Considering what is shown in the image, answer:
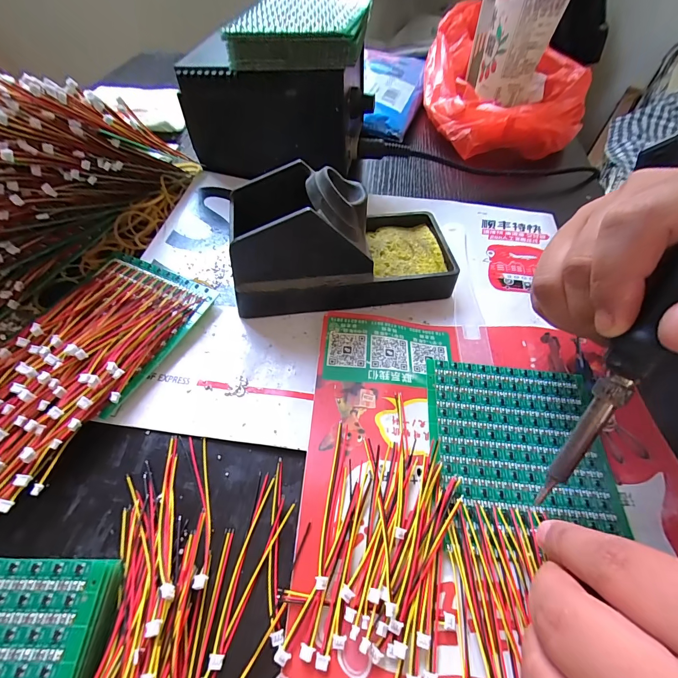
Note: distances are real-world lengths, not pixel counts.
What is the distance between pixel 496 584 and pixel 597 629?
0.058 m

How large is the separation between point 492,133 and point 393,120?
101 millimetres

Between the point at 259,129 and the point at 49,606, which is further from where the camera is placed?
the point at 259,129

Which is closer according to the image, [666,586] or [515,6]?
[666,586]

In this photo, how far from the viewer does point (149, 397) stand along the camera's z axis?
0.199 m

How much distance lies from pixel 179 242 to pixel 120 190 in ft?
0.188

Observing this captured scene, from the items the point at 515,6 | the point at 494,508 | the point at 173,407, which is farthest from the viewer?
the point at 515,6

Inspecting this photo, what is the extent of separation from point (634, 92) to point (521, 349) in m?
1.716

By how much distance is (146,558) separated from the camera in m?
0.150

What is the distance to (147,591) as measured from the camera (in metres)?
0.144

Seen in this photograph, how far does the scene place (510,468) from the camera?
17.9cm

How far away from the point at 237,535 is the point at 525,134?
42.1cm

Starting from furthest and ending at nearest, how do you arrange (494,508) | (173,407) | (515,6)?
(515,6)
(173,407)
(494,508)

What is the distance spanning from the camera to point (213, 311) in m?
0.234

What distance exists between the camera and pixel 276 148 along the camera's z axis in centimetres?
30.0

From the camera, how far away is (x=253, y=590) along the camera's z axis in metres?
0.149

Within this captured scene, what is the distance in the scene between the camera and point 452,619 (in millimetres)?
144

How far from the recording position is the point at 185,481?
0.574 ft

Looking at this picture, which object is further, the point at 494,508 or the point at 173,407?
the point at 173,407

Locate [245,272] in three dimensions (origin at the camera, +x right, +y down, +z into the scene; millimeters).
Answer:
(-57, -41, 209)

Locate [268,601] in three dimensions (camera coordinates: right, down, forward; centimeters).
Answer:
(-3.0, 11.1, 14.6)

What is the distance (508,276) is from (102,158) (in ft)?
0.994

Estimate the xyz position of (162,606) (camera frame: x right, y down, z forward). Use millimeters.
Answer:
(-70, 106, 137)
